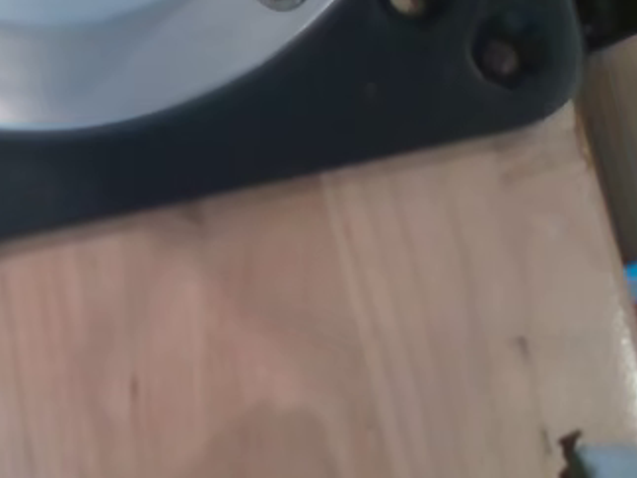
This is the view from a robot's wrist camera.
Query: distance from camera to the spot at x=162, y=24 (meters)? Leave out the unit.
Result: 0.146
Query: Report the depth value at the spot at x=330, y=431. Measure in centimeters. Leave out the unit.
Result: 18.6
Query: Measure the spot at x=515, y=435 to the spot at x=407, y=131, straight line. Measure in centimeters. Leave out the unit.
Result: 4.9
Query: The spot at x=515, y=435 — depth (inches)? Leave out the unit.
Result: 7.5
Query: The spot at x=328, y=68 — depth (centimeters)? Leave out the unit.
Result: 17.4
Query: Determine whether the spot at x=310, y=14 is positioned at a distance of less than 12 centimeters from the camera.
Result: no
